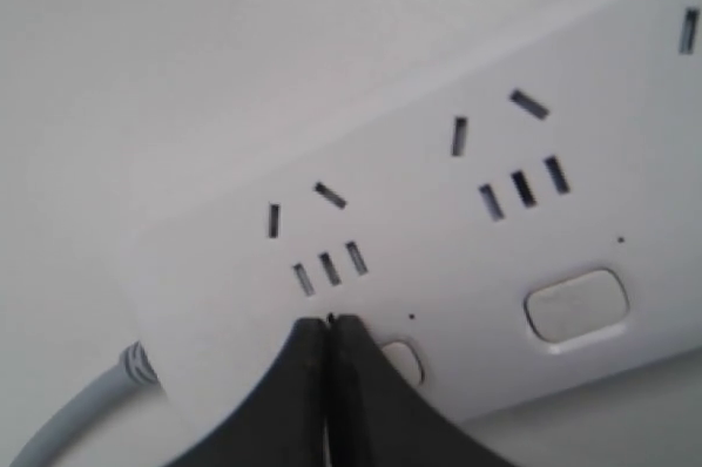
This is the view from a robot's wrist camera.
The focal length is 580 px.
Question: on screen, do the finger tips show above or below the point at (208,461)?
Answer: above

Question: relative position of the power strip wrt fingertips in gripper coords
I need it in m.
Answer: right: 0.03, up: 0.03, forward: 0.01

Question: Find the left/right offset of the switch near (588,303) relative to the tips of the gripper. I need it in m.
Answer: right: 0.05

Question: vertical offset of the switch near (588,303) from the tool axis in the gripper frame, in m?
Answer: up: 0.02

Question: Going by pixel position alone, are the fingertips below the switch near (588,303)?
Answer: yes

